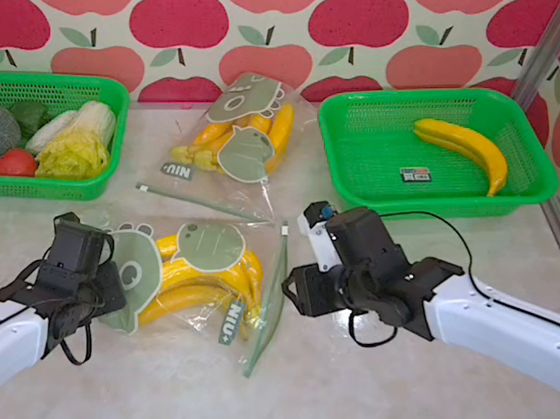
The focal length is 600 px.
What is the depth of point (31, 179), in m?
1.06
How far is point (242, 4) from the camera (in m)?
1.11
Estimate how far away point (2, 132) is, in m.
1.06
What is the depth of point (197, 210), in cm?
104.9
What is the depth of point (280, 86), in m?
1.13
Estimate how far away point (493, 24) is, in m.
1.13
